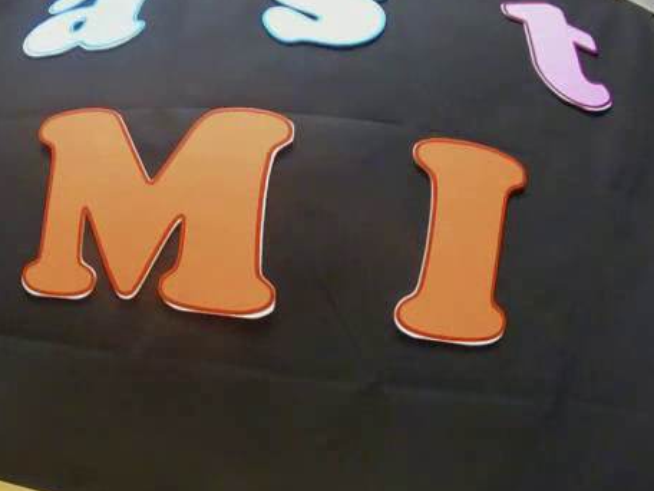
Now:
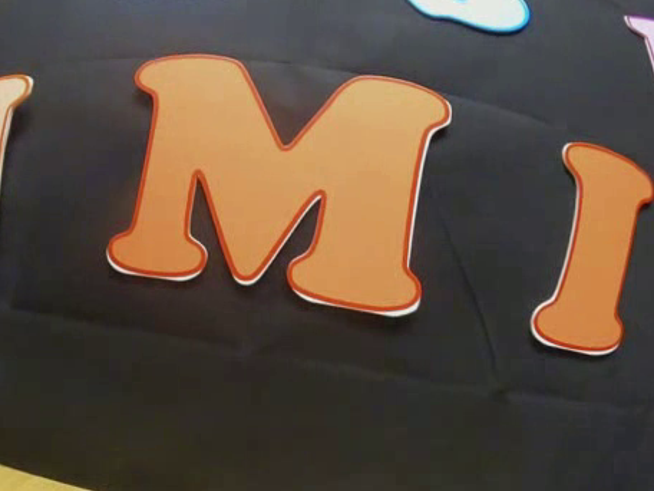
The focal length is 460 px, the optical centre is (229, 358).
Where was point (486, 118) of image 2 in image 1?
[335, 129]
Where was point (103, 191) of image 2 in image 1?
[21, 227]
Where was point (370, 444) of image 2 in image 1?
[252, 438]
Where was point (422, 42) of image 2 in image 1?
[277, 68]
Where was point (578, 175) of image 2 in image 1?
[432, 171]
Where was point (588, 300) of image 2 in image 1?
[457, 291]
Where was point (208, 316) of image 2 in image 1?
[102, 327]
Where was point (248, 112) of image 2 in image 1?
[123, 154]
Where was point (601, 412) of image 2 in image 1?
[496, 402]
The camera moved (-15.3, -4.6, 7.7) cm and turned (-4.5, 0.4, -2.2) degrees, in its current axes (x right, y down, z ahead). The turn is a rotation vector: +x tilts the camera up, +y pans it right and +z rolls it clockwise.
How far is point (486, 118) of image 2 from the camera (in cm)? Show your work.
Same point in image 1: (335, 129)
Lens distortion: too large to triangulate
Depth ≈ 40.1 cm
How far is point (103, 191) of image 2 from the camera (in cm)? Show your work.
Same point in image 1: (21, 227)
Lens distortion: too large to triangulate
Depth ≈ 50.8 cm
